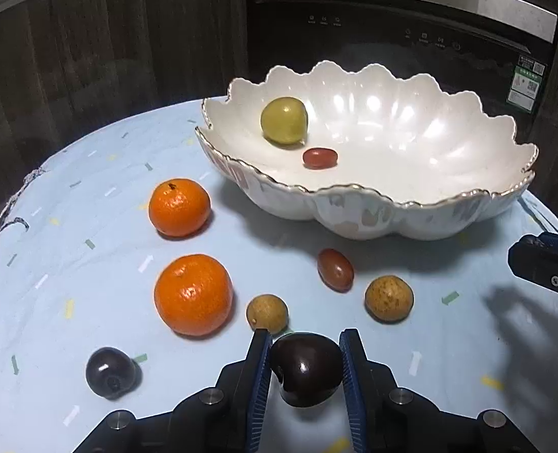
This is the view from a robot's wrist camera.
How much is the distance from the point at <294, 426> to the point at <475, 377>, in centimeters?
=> 10
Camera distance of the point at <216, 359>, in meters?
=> 0.15
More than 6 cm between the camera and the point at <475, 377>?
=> Yes
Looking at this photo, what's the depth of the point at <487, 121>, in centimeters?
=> 25
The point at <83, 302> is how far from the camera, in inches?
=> 7
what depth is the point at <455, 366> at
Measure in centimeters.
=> 14
